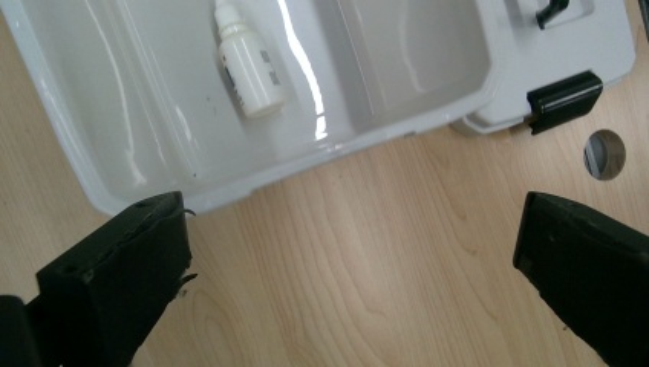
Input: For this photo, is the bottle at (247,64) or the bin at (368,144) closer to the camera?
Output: The bin.
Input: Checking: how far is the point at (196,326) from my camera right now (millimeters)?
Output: 244 millimeters.
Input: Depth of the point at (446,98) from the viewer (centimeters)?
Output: 15.7 centimeters.
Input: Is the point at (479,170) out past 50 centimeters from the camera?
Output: No.
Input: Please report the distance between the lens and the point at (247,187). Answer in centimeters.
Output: 12.0 centimeters.
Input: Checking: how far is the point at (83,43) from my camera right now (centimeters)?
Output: 21.2 centimeters.
